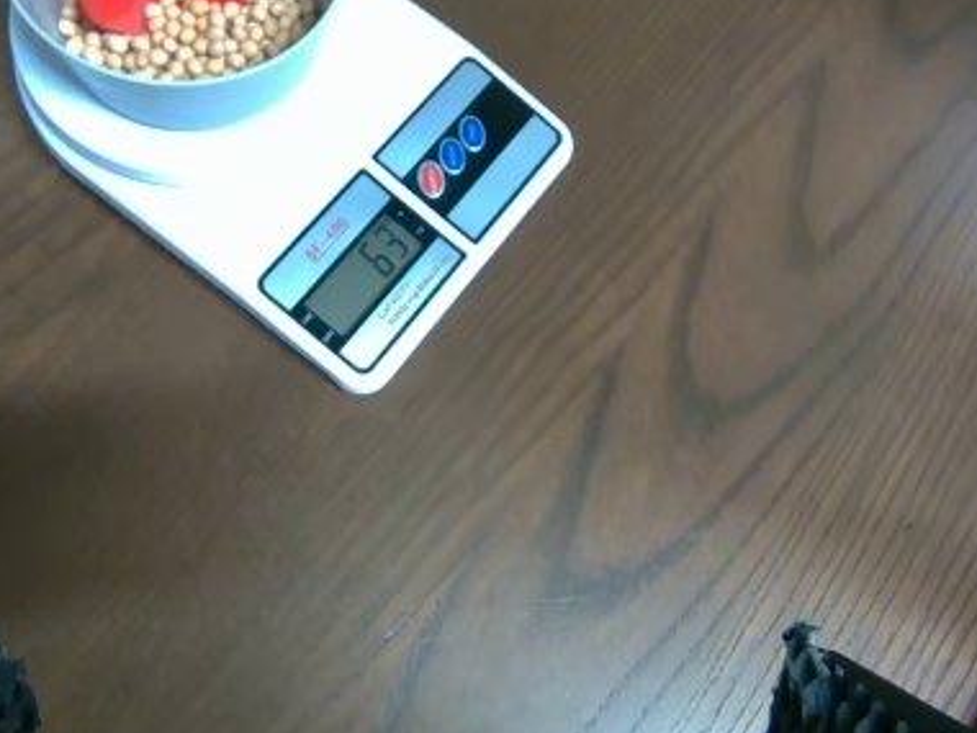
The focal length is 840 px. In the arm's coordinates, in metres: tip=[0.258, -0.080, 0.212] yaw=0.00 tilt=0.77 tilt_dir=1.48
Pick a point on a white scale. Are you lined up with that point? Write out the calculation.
White scale: pixel (284, 196)
Where the gripper would land if lowered straight down: (345, 675)
Offset right in the picture ≈ -0.031 m
Offset up in the picture ≈ 0.180 m
Picture right, in the arm's axes = (cos(yaw), sin(yaw)) = (cos(0.00), sin(0.00)) = (1.000, 0.000)
Picture up, in the arm's axes = (-sin(yaw), cos(yaw)) = (0.000, 1.000)
Move = offset right · picture right + offset up · picture up = -0.031 · (1.000, 0.000) + 0.180 · (0.000, 1.000) = (-0.031, 0.180) m
Goal = tip + move = (0.258, -0.080) + (-0.031, 0.180) = (0.227, 0.100) m
Distance to move = √((-0.031)² + 0.180²) = 0.183 m
Lined up (within 0.02 m)? 0.183 ≥ 0.02, so no
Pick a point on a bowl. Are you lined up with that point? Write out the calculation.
Bowl: pixel (170, 104)
Where the gripper would land if lowered straight down: (345, 675)
Offset right in the picture ≈ -0.068 m
Offset up in the picture ≈ 0.185 m
Picture right, in the arm's axes = (cos(yaw), sin(yaw)) = (cos(0.00), sin(0.00)) = (1.000, 0.000)
Picture up, in the arm's axes = (-sin(yaw), cos(yaw)) = (0.000, 1.000)
Move = offset right · picture right + offset up · picture up = -0.068 · (1.000, 0.000) + 0.185 · (0.000, 1.000) = (-0.068, 0.185) m
Goal = tip + move = (0.258, -0.080) + (-0.068, 0.185) = (0.190, 0.105) m
Distance to move = √((-0.068)² + 0.185²) = 0.197 m
Lined up (within 0.02 m)? 0.197 ≥ 0.02, so no
